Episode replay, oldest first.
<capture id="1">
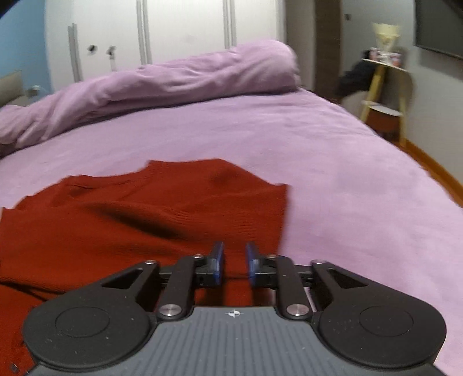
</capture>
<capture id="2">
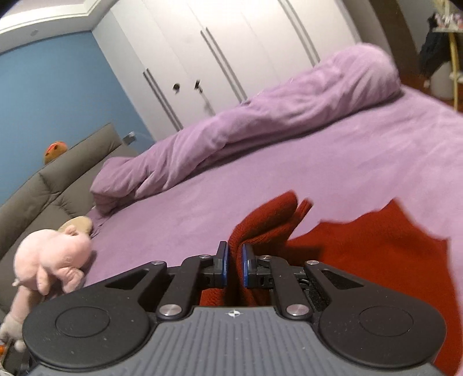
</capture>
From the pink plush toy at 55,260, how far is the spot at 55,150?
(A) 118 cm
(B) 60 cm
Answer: (A) 118 cm
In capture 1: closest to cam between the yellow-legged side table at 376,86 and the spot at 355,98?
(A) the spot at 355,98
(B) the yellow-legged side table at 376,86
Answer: (B) the yellow-legged side table at 376,86
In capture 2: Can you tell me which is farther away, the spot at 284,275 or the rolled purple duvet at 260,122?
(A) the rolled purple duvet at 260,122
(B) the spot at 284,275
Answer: (A) the rolled purple duvet at 260,122
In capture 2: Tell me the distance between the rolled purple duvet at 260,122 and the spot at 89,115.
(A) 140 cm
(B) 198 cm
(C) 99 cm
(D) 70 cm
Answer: (B) 198 cm
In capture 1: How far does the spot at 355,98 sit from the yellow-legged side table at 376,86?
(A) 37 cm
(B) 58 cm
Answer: (A) 37 cm
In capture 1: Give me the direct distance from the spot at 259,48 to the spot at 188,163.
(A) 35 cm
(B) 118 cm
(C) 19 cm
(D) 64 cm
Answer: (D) 64 cm
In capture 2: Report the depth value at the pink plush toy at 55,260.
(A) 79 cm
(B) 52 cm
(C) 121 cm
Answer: (B) 52 cm
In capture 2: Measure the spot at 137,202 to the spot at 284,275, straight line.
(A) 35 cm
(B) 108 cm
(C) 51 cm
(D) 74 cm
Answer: (B) 108 cm
